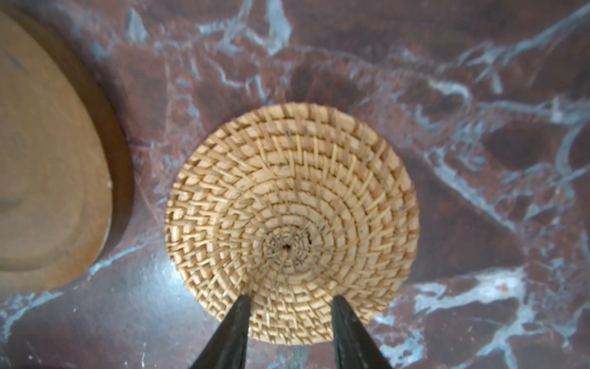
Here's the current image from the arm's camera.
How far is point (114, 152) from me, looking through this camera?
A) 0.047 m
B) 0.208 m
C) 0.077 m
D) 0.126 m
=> C)
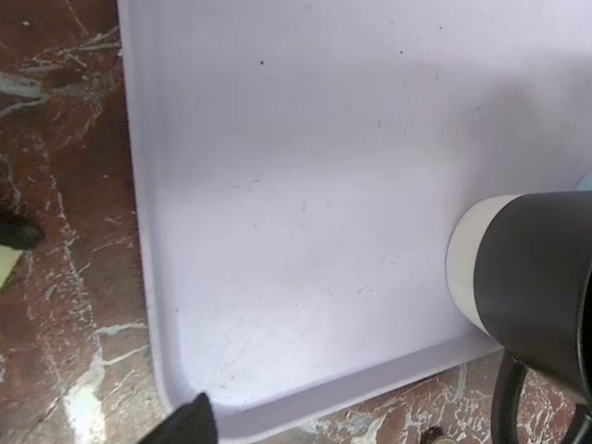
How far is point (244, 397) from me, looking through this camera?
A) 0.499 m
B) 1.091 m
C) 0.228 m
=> C)
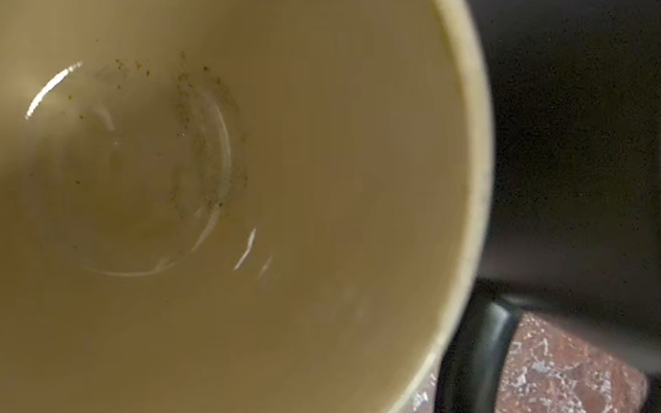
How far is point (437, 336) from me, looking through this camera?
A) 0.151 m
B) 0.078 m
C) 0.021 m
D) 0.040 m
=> B)
